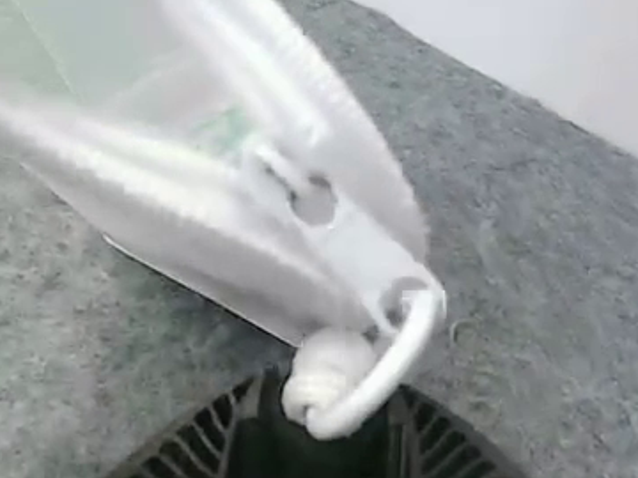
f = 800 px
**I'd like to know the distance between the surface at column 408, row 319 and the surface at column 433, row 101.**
Approx. 32 centimeters

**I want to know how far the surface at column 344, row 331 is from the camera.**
Approx. 13 centimeters

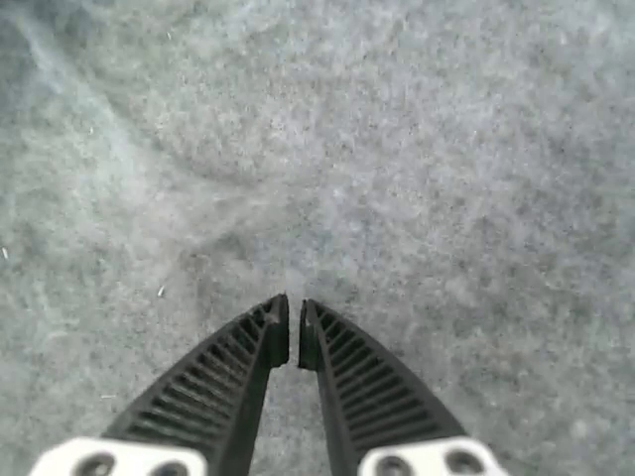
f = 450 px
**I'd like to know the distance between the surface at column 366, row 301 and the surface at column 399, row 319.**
Approx. 1 centimeter

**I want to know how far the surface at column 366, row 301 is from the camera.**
Approx. 14 centimeters

